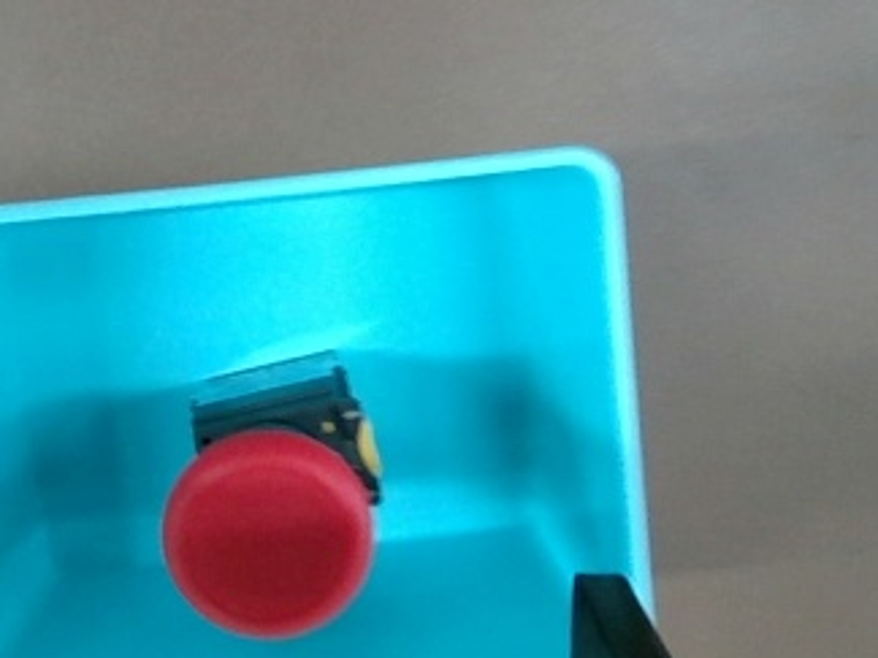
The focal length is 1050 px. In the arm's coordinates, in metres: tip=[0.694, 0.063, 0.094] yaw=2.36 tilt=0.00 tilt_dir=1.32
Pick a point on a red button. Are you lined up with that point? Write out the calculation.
Red button: pixel (266, 526)
Spot straight below the gripper: (275, 542)
Error right in the image ~ -0.001 m
Error up in the image ~ 0.003 m
Image right, in the arm's axes = (cos(yaw), sin(yaw)) = (cos(2.36), sin(2.36)) = (-0.710, 0.704)
Image up, in the arm's axes = (-sin(yaw), cos(yaw)) = (-0.704, -0.710)
Move = error right * image right + error up * image up = -0.001 * (-0.710, 0.704) + 0.003 * (-0.704, -0.710) = (-0.001, -0.003) m
New position = tip + move = (0.694, 0.063) + (-0.001, -0.003) = (0.693, 0.060) m
Length of the move = sqrt((-0.001)**2 + (-0.003)**2) = 0.003 m
Lined up (within 0.02 m)? 0.003 < 0.02, so yes
